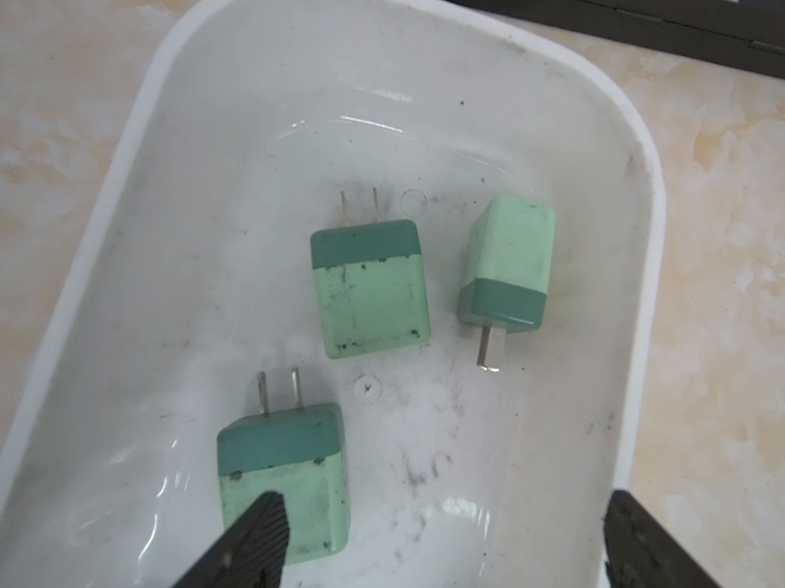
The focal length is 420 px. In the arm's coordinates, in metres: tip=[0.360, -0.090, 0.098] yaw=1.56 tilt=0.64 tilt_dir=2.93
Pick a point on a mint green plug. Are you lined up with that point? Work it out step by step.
Mint green plug: pixel (278, 450)
Going straight down, the gripper lands at: (420, 441)
Error right in the picture ≈ -0.051 m
Error up in the picture ≈ 0.003 m
Picture right, in the arm's axes = (cos(yaw), sin(yaw)) = (cos(1.56), sin(1.56)) = (0.011, 1.000)
Picture up, in the arm's axes = (-sin(yaw), cos(yaw)) = (-1.000, 0.011)
Move = error right × picture right + error up × picture up = -0.051 × (0.011, 1.000) + 0.003 × (-1.000, 0.011) = (-0.004, -0.051) m
New position = tip + move = (0.360, -0.090) + (-0.004, -0.051) = (0.356, -0.141) m
Distance to move = √((-0.004)² + (-0.051)²) = 0.051 m
Lined up (within 0.02 m)? 0.051 ≥ 0.02, so no
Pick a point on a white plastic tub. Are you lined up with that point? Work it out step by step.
White plastic tub: pixel (324, 82)
Going straight down, the gripper lands at: (420, 441)
Error right in the picture ≈ -0.042 m
Error up in the picture ≈ 0.137 m
Picture right, in the arm's axes = (cos(yaw), sin(yaw)) = (cos(1.56), sin(1.56)) = (0.011, 1.000)
Picture up, in the arm's axes = (-sin(yaw), cos(yaw)) = (-1.000, 0.011)
Move = error right × picture right + error up × picture up = -0.042 × (0.011, 1.000) + 0.137 × (-1.000, 0.011) = (-0.137, -0.040) m
New position = tip + move = (0.360, -0.090) + (-0.137, -0.040) = (0.223, -0.130) m
Distance to move = √((-0.137)² + (-0.040)²) = 0.143 m
Lined up (within 0.02 m)? 0.143 ≥ 0.02, so no
